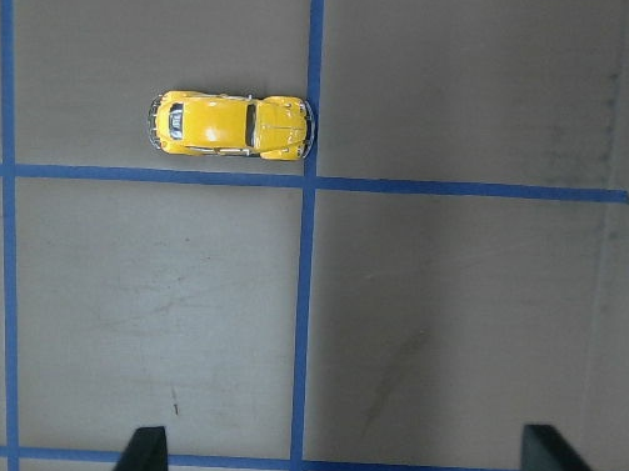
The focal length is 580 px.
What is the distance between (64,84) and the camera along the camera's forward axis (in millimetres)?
451

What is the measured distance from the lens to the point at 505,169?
1.513ft

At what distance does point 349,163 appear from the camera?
1.513ft

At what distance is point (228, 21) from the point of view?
1.462 feet

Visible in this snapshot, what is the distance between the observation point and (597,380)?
1.596ft

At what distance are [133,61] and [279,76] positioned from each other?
0.379 ft

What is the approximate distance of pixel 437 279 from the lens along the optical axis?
18.66 inches

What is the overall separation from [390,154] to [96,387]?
0.31m

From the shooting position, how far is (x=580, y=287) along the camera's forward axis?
18.70 inches

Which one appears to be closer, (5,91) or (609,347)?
(5,91)

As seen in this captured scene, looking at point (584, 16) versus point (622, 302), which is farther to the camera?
point (622, 302)

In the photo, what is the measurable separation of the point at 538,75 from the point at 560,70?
0.02 meters

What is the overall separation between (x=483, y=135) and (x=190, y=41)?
0.791 feet

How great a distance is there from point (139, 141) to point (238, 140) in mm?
93

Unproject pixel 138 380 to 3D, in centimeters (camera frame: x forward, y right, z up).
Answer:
(48.6, -14.8, -12.2)

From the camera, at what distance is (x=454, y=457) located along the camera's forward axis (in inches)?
19.53

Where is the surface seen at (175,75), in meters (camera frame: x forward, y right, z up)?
(0.451, -0.109, 0.126)

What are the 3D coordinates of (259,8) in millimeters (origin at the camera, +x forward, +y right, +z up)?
(444, -43, 176)

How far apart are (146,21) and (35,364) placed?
0.30 metres

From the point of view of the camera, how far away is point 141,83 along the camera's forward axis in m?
0.45
